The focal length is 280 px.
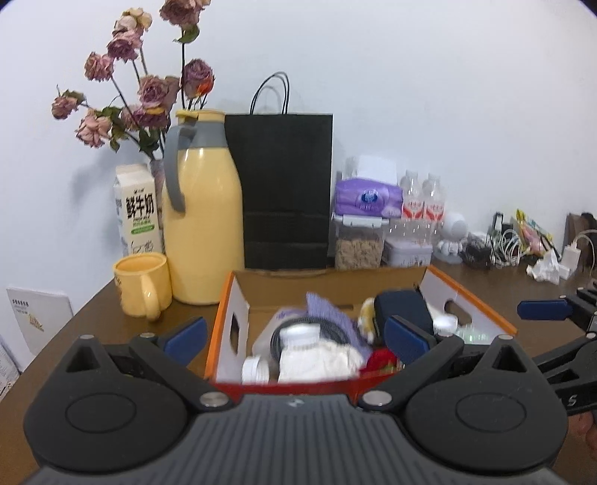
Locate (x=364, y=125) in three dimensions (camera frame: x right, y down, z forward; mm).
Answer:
(163, -300, 615)

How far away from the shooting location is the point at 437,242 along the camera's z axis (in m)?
0.699

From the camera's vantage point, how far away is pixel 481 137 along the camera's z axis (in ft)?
2.082

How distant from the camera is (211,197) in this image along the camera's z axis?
40.0cm

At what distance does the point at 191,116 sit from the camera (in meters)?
0.362

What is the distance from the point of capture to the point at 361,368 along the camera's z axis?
0.829 feet

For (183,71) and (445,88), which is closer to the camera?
(183,71)

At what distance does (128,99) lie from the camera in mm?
544

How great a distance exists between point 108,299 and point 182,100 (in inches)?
15.29

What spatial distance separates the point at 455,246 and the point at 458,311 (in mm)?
396

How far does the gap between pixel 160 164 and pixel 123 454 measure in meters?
0.552

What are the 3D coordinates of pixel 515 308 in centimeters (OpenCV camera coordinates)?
(43.8, 11.8, 42.2)

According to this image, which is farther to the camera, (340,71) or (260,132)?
(340,71)

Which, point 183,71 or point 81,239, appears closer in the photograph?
point 183,71

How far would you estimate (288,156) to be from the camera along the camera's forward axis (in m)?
0.525

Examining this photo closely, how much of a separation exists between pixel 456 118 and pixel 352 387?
742 millimetres

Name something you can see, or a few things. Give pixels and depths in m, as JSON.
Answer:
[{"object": "milk carton", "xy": [136, 208], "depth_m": 0.462}, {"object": "yellow mug", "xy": [143, 284], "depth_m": 0.355}, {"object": "yellow thermos jug", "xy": [201, 224], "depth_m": 0.404}, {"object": "seed jar", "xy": [358, 242], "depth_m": 0.563}, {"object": "white bottle", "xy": [300, 343], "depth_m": 0.261}, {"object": "orange-edged cardboard box", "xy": [441, 278], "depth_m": 0.402}]

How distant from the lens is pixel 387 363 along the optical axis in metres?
0.232
